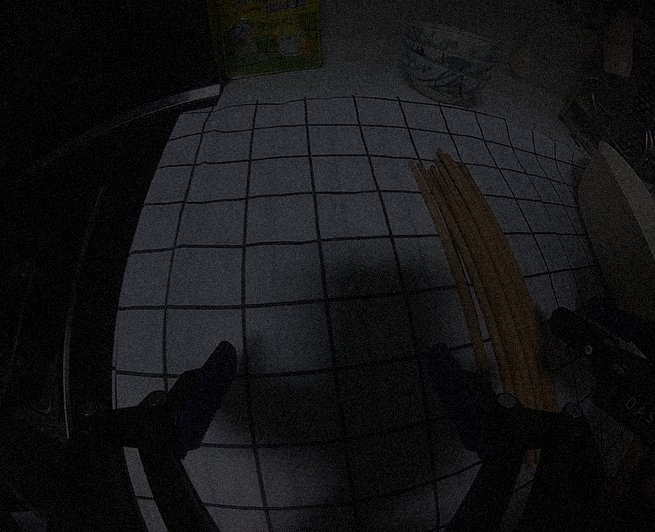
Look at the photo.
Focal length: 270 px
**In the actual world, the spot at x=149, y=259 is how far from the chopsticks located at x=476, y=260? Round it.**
9 inches.

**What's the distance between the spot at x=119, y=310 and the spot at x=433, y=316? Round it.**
8 inches.

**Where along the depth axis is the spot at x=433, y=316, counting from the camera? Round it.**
6 inches.

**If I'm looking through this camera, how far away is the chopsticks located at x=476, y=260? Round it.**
6 inches.

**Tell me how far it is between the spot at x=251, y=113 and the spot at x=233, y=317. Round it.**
7 inches.

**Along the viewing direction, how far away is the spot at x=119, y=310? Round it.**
5 inches.

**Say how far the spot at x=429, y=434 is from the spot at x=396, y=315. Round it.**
3 inches.

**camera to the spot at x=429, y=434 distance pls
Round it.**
5 inches.

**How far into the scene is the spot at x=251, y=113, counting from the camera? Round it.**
8 inches.

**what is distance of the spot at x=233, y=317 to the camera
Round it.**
5 inches.

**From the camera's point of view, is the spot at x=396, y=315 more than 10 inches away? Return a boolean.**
False

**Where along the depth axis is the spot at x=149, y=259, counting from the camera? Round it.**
6 inches.

